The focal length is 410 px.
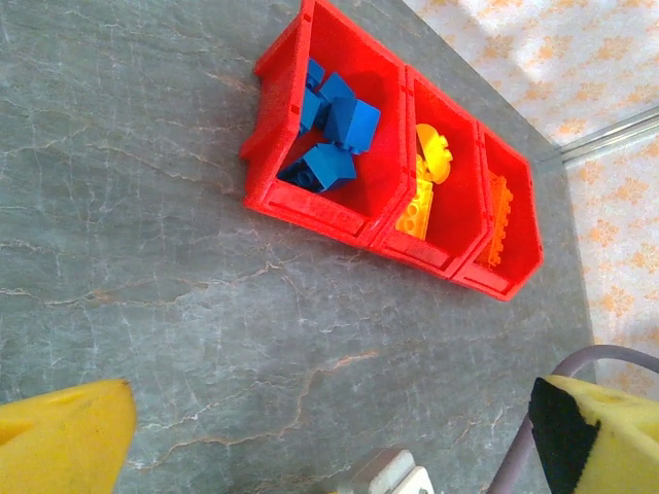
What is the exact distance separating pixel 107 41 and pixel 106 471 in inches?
11.88

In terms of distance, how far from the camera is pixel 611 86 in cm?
73.6

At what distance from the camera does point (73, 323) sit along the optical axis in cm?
23.3

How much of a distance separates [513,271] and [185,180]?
0.390 meters

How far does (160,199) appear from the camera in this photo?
0.284 metres

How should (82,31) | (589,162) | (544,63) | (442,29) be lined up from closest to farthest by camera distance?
(82,31), (442,29), (544,63), (589,162)

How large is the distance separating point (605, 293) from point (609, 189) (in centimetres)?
21.7

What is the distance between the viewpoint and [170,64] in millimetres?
316

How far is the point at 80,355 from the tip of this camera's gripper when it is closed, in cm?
19.9

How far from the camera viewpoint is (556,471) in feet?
0.271

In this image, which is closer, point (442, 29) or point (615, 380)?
point (442, 29)

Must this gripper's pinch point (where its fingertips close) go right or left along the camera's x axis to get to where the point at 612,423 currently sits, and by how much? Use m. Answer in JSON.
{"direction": "right", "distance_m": 0.046}

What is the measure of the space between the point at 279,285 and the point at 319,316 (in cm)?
4.7

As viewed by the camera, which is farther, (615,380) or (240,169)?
(615,380)

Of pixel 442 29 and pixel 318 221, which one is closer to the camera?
pixel 318 221

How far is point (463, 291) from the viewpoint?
493 millimetres

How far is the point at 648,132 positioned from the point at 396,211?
74.2cm

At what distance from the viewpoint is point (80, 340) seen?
0.764 ft

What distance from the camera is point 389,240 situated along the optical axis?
0.367m

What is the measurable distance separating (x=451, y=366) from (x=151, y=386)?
31.5 centimetres

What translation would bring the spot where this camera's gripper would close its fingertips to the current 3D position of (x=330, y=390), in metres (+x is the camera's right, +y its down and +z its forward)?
(0.003, 0.083, 0.240)

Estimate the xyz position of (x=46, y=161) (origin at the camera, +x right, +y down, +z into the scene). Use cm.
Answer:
(-16.9, -5.3, 24.5)

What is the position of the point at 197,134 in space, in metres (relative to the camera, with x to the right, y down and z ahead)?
(-0.099, -0.089, 0.315)

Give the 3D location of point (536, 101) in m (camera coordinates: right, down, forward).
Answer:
(0.414, -0.285, 0.781)

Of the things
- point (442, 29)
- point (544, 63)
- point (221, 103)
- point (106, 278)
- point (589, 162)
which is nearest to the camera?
point (106, 278)

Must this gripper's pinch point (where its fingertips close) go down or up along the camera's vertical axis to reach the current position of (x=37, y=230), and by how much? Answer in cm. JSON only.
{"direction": "up", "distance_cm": 4.5}

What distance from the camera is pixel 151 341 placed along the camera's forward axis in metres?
0.257
